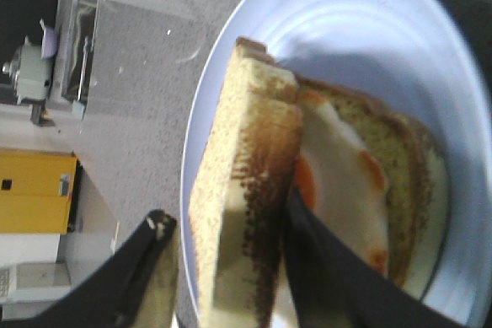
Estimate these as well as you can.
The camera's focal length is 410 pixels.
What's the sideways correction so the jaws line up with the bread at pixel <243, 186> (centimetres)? right 0.3
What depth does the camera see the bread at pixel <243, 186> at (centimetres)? 10.5
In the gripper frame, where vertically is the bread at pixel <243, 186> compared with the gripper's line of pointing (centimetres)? up 1.9
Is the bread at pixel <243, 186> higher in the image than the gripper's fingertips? yes
